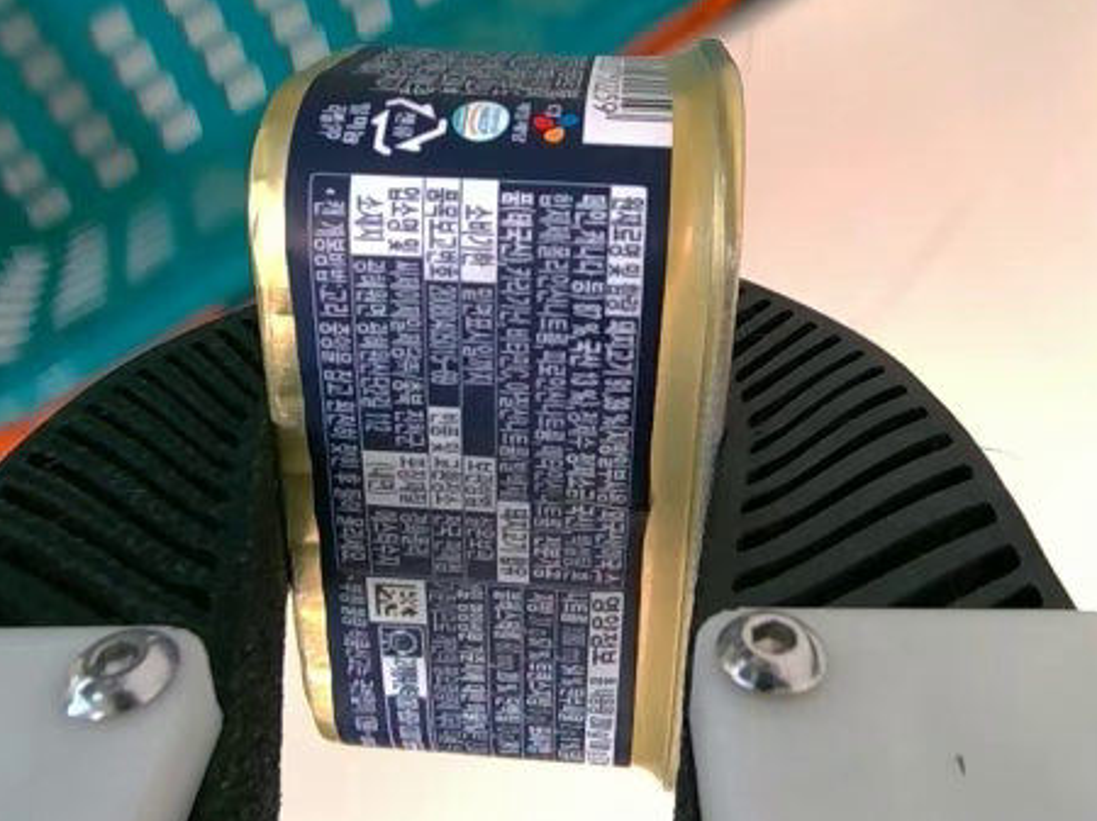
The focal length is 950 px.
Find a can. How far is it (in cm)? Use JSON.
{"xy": [496, 232], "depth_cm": 9.3}
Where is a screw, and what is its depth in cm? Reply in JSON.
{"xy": [766, 656], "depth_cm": 6.6}
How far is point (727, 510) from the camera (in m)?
0.089
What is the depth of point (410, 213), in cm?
9.3
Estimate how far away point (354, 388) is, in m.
0.100
